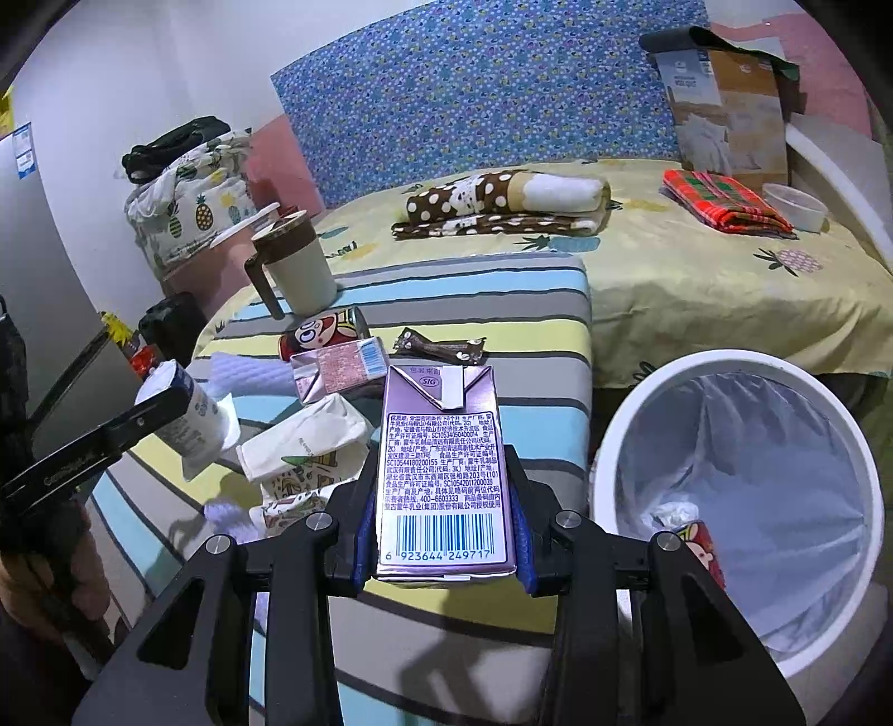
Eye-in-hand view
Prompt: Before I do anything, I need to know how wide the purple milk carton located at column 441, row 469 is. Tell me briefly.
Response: Maybe 1.5 inches.

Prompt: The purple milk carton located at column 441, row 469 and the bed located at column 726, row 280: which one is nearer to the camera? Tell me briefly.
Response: Should be the purple milk carton.

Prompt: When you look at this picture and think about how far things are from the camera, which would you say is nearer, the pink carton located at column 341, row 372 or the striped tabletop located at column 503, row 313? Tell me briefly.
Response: The pink carton, I think.

